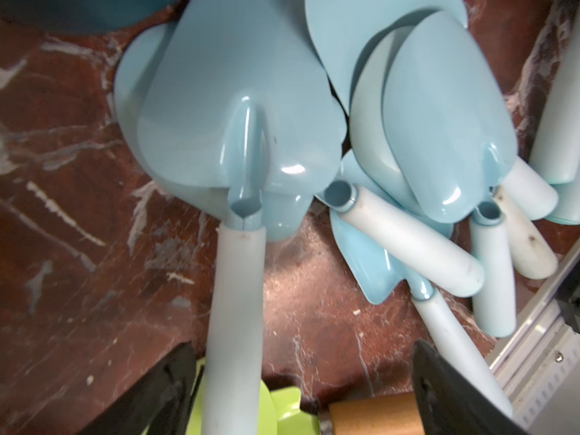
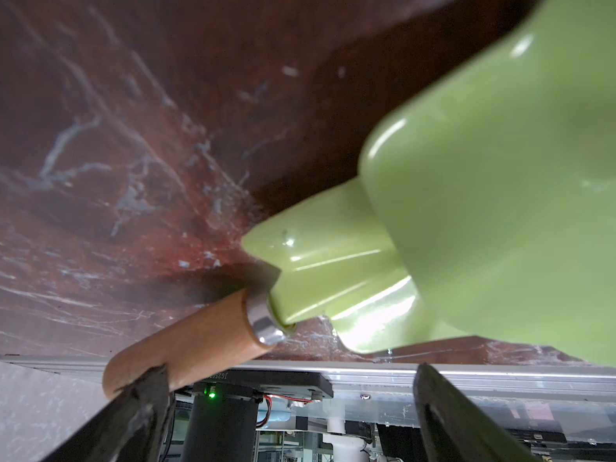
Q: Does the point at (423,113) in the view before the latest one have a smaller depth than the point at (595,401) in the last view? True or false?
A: True.
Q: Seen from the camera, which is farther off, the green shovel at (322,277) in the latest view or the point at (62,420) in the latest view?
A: The point at (62,420) in the latest view.
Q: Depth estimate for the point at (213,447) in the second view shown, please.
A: 22.3 centimetres.
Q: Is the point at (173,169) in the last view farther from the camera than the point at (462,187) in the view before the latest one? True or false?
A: False.
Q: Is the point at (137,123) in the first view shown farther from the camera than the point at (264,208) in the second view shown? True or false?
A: True.
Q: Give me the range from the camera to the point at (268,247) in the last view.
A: 7.0 centimetres.
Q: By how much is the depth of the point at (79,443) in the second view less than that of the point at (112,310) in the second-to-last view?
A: 5.3 centimetres.
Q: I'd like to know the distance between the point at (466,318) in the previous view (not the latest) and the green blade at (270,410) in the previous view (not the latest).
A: 16.5 centimetres.
